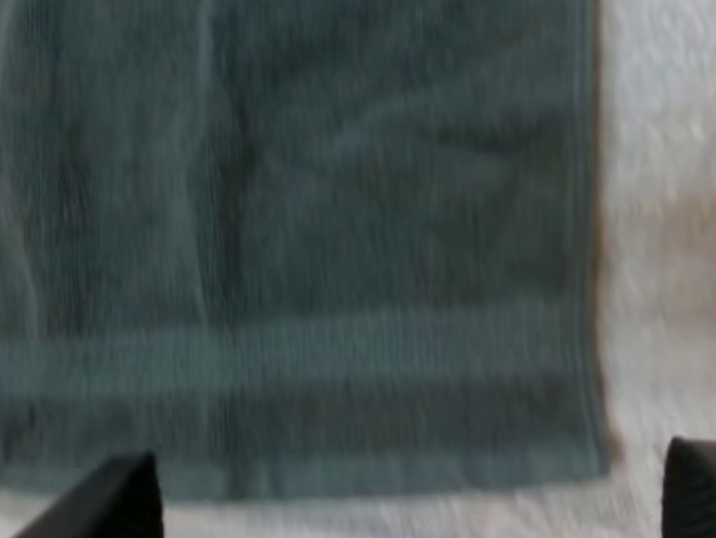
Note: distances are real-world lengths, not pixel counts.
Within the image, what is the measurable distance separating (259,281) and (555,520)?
5.86 inches

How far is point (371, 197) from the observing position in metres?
0.38

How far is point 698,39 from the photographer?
0.33 meters

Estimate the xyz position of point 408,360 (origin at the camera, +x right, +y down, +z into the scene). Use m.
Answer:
(0.020, 0.036, 0.367)

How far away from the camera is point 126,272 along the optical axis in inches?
16.31

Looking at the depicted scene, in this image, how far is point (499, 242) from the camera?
35.6cm

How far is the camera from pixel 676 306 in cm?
33.2

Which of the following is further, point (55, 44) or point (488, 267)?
point (55, 44)

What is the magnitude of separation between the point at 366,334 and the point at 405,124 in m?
0.08

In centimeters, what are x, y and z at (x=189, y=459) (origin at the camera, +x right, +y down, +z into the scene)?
(-7.1, 8.0, 39.9)

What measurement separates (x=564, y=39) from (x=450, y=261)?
3.64 inches

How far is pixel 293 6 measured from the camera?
15.42 inches

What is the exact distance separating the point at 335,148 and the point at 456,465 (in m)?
0.13

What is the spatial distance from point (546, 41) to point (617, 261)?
86 millimetres

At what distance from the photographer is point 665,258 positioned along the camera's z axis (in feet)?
1.10

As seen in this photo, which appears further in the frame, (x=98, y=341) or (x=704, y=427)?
(x=98, y=341)

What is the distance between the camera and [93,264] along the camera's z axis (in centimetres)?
42.0

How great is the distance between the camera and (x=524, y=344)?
0.35m

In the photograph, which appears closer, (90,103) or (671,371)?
(671,371)

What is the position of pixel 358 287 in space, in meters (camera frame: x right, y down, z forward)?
(0.000, 0.007, 0.375)

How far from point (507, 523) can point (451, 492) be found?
2.3 centimetres
